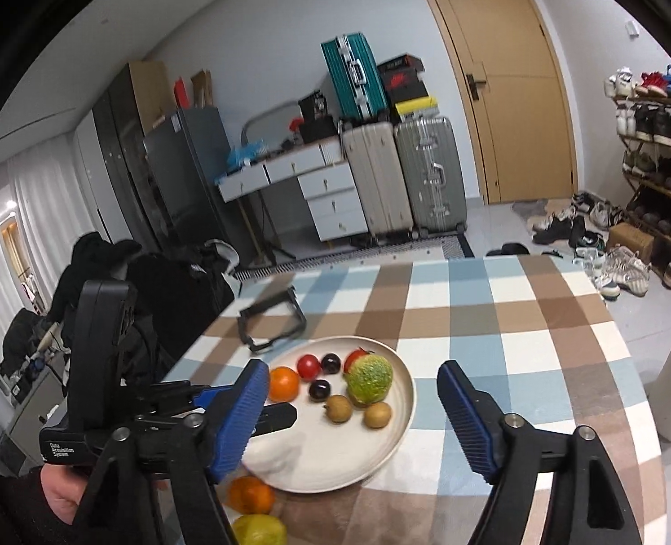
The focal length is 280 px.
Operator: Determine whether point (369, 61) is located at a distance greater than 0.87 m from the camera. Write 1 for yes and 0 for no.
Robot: 1
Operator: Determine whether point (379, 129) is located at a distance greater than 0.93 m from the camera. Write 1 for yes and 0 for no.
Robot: 1
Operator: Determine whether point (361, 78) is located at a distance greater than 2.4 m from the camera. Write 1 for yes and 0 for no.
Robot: 0
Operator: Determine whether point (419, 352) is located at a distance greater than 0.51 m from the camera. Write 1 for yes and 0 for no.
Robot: 0
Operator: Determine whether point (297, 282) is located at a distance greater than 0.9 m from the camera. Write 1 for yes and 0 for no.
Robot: 0
